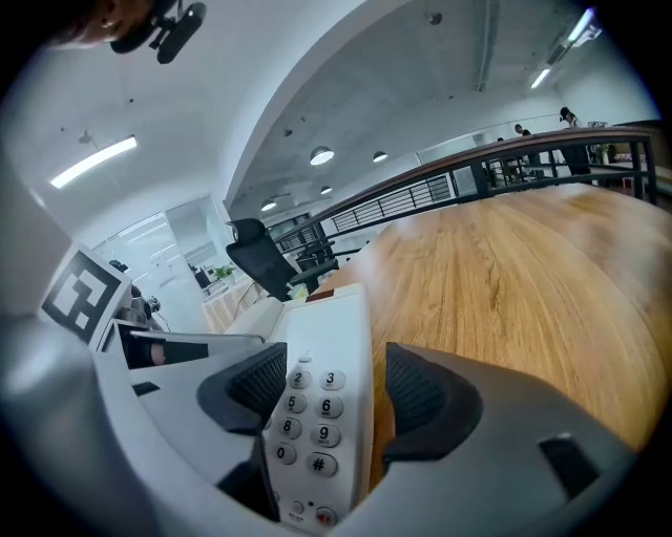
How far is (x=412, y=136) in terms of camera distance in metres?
4.197

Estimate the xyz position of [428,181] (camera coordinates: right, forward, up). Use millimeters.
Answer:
(3208, 4586, 2879)

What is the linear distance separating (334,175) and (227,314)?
7009mm

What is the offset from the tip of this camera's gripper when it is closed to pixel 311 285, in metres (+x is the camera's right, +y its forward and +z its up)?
(-0.099, 0.595, -0.036)

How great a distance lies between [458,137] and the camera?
3679 millimetres

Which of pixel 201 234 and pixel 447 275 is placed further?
pixel 201 234

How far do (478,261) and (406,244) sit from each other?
217 millimetres

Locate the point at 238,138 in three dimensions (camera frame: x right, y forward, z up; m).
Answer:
(-1.221, 1.505, 1.617)

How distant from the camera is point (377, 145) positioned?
4.842 m

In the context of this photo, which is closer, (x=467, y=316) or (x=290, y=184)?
(x=467, y=316)

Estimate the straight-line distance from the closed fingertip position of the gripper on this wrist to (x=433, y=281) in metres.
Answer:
0.204

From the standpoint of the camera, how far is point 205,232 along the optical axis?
2.980 meters

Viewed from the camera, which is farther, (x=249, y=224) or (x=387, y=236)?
(x=249, y=224)

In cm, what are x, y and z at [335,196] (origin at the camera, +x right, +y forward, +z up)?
(2.0, 735.1, 338.5)

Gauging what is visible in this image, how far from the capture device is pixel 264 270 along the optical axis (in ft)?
2.924

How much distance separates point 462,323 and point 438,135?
21.691 feet

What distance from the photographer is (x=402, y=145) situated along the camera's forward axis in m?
4.572

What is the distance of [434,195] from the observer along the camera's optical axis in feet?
15.802

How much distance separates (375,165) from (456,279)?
6860 millimetres

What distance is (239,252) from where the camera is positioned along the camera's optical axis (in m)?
0.790

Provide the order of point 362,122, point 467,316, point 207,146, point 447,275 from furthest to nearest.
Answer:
1. point 362,122
2. point 207,146
3. point 447,275
4. point 467,316

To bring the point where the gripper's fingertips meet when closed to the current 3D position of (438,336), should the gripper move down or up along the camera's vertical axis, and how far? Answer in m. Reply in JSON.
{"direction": "down", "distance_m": 0.021}

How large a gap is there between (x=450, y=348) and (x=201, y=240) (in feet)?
14.152

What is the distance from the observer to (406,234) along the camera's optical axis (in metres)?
0.497

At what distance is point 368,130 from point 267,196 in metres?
4.157

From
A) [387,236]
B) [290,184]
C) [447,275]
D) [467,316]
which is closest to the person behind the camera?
[467,316]

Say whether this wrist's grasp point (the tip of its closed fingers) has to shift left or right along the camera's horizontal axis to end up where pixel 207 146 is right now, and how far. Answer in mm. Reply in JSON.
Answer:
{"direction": "left", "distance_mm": 2458}
